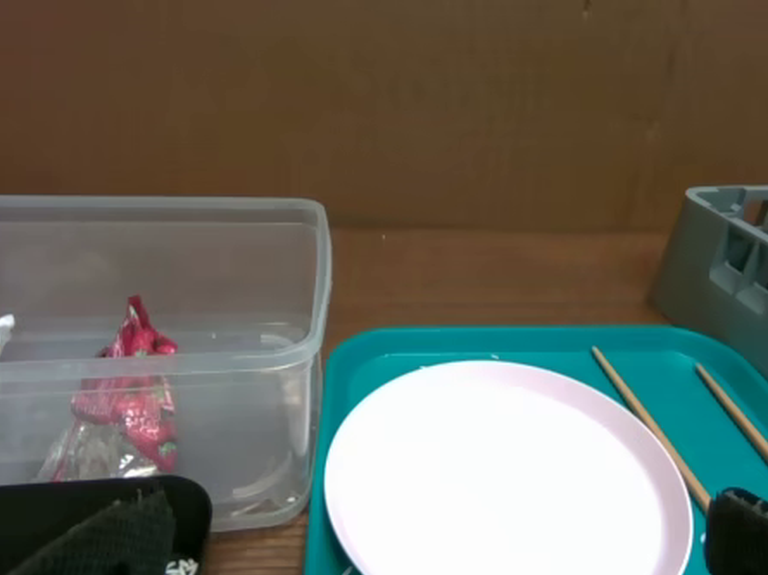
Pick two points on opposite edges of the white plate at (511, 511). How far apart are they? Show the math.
Physical size ~ 18.4 cm
Edge pixels: (325, 491), (686, 491)
Size in the image = 686 - 325 = 361 px
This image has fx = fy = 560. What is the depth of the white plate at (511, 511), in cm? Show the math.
Distance = focal length * physical size / size in the image = 560 * 18.4 / 361 = 28.5 cm
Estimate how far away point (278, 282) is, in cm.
39.5
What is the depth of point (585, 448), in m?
0.33
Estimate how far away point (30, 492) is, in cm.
24.1
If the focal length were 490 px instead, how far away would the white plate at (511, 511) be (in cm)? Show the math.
Distance = focal length * physical size / size in the image = 490 * 18.4 / 361 = 25.0 cm
